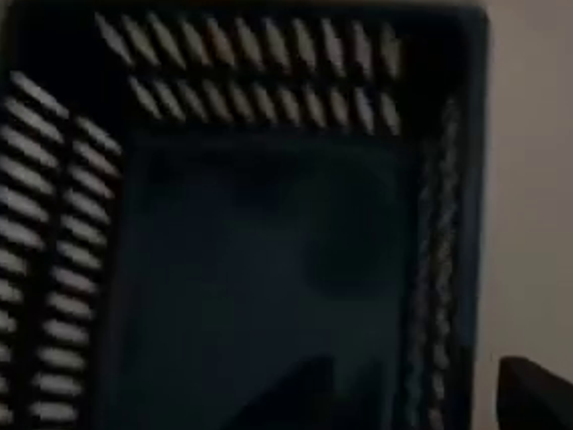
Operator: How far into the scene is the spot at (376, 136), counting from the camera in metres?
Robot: Approx. 0.202m
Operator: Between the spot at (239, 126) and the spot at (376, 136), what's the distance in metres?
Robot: Approx. 0.042m
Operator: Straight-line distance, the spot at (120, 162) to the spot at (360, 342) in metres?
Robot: Approx. 0.093m
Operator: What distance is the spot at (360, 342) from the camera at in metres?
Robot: Approx. 0.187m
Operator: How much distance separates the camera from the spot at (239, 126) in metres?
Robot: Approx. 0.207m
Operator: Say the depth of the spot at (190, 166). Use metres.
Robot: Approx. 0.210m
